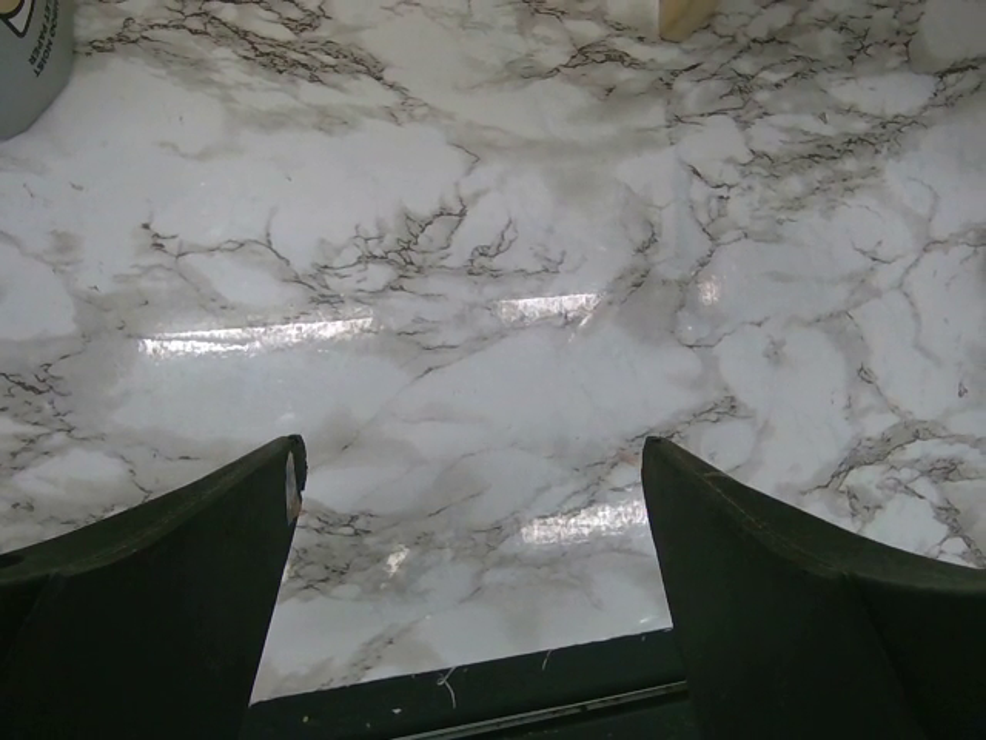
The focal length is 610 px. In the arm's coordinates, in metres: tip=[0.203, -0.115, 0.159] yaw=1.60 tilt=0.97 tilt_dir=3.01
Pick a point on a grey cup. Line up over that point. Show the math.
Grey cup: pixel (36, 26)
Where the gripper would land: (418, 439)
Error right in the picture: about -0.156 m
Error up in the picture: about 0.166 m
Picture right, in the arm's axes = (cos(yaw), sin(yaw)) = (cos(1.60), sin(1.60)) = (-0.029, 1.000)
Picture up, in the arm's axes = (-sin(yaw), cos(yaw)) = (-1.000, -0.029)
Move = error right * picture right + error up * picture up = -0.156 * (-0.029, 1.000) + 0.166 * (-1.000, -0.029) = (-0.161, -0.161) m
Goal = tip + move = (0.203, -0.115) + (-0.161, -0.161) = (0.042, -0.276) m
Distance to move = sqrt((-0.161)^2 + (-0.161)^2) = 0.228 m
Lined up before moving (within 0.02 m)? 0.228 >= 0.02, so no
